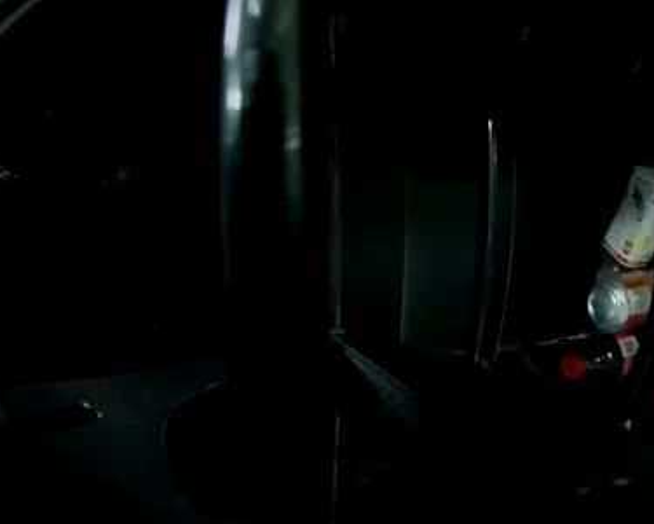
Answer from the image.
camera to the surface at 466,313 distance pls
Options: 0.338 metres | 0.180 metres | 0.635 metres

0.338 metres

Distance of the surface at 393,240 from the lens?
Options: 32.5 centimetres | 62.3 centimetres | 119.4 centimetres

32.5 centimetres

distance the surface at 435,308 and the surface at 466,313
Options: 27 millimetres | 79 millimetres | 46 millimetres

46 millimetres

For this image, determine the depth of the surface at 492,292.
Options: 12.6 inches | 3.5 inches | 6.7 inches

12.6 inches

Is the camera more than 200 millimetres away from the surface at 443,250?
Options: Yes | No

Yes

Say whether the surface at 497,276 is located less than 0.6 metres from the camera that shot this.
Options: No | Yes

Yes

